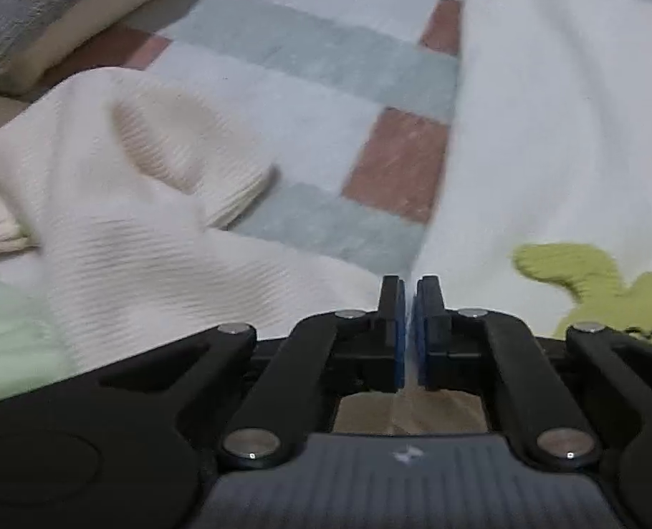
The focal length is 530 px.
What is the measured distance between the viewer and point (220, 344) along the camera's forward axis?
0.326ft

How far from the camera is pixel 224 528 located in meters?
0.05

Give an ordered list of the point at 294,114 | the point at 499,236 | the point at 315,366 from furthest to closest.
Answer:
the point at 294,114, the point at 499,236, the point at 315,366

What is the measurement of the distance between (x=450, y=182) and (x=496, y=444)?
205 millimetres

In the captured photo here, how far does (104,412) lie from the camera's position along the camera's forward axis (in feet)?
0.24

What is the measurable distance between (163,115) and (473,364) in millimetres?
165

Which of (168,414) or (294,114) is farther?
(294,114)

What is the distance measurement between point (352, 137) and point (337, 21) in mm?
107

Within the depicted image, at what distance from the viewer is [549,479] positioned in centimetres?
5.8

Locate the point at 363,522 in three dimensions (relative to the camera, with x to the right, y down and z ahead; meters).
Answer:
(0.003, 0.029, 0.055)

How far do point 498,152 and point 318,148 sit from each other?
3.75 inches

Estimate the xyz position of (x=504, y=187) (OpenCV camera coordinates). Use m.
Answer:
(0.089, -0.037, 0.257)

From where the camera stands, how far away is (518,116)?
0.29m

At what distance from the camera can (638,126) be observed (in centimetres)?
29.2

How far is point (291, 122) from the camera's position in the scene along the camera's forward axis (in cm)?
27.9

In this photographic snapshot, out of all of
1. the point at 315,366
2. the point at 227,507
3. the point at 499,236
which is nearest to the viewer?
the point at 227,507

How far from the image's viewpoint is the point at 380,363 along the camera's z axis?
10.6cm

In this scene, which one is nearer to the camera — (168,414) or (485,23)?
(168,414)

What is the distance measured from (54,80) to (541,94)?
0.991 ft

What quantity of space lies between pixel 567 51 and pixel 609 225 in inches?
6.19

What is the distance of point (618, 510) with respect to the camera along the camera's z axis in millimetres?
51

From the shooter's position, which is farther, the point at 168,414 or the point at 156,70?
the point at 156,70

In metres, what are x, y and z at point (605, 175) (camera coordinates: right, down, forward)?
(0.156, -0.046, 0.269)
